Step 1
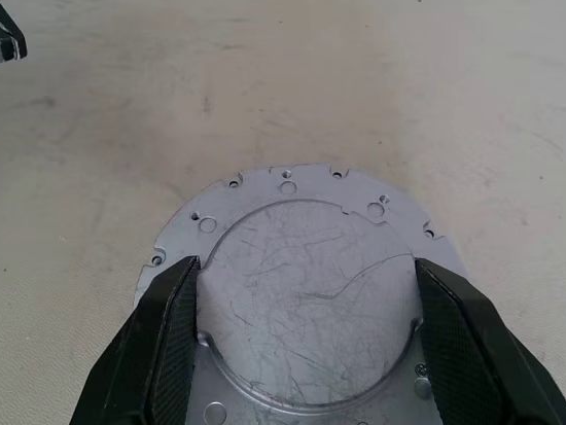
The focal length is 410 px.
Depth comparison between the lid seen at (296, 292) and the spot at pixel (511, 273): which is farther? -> the spot at pixel (511, 273)
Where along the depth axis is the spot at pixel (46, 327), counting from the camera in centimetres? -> 12.7 cm
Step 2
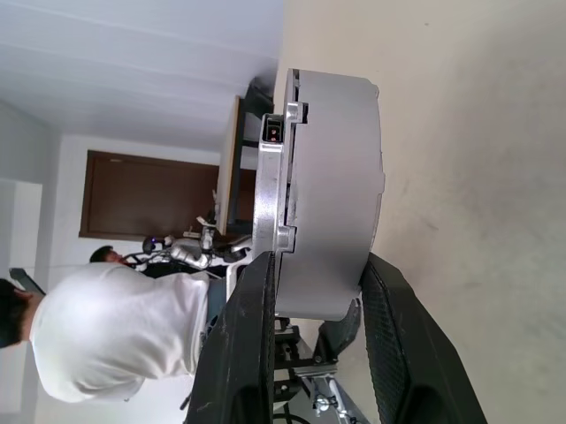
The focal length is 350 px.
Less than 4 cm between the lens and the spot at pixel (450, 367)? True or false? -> false
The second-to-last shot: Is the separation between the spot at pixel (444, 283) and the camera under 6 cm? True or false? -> false
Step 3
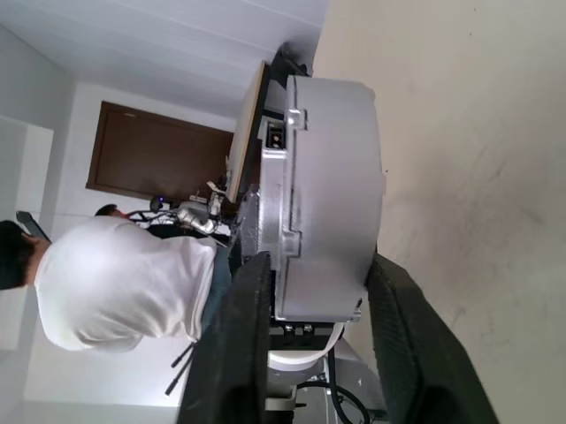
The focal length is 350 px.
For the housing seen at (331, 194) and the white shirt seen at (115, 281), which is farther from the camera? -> the white shirt
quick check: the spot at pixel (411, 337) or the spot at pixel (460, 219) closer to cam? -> the spot at pixel (411, 337)
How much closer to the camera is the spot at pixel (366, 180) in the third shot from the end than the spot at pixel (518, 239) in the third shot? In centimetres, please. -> 4.6 cm
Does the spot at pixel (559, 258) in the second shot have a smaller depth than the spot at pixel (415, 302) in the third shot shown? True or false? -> false
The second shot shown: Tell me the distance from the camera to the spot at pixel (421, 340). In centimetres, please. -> 6.8 cm
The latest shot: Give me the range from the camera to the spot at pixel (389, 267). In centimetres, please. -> 8.4 cm
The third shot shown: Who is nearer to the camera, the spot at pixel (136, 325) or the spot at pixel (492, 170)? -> the spot at pixel (492, 170)
